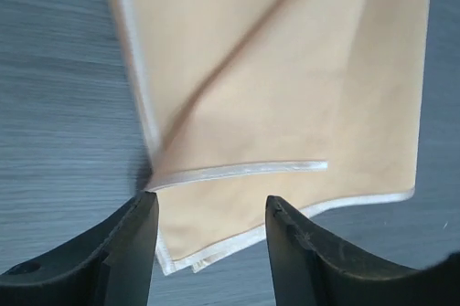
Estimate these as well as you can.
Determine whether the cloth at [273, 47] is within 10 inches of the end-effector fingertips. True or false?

true

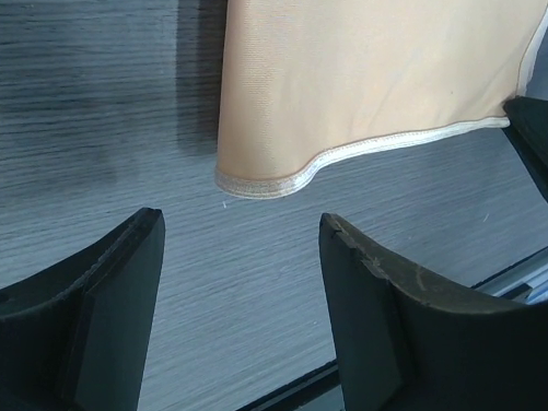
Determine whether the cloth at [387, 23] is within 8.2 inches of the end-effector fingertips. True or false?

true

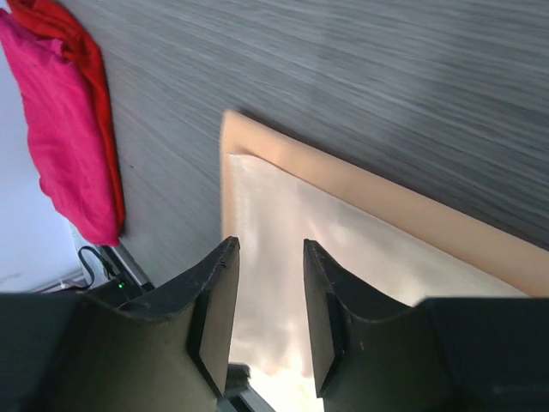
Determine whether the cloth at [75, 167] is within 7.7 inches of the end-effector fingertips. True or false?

false

